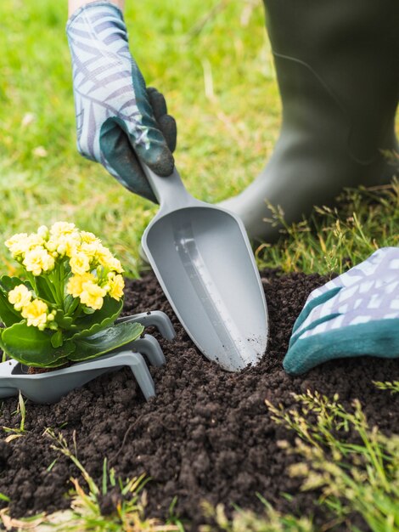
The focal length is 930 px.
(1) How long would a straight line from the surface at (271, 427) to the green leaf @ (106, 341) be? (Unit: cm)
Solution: approximately 14.3 cm
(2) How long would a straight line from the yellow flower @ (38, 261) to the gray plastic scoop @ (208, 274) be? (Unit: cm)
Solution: approximately 18.8 cm
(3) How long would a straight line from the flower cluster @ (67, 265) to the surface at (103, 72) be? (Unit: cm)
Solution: approximately 20.2 cm
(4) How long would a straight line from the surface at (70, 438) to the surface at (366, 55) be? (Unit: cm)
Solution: approximately 42.3 cm
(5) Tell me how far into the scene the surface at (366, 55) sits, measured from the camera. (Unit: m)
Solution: approximately 0.826 m
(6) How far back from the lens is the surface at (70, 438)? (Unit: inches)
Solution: approximately 26.7 in
